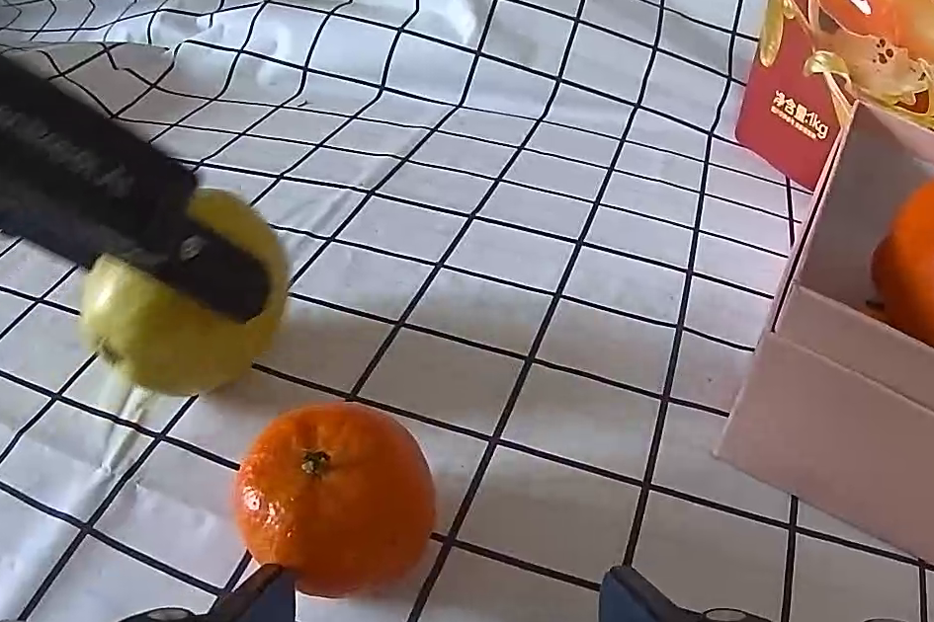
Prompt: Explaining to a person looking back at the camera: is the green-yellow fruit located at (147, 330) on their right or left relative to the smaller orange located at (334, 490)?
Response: right

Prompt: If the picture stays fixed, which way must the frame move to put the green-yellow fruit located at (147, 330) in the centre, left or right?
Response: left

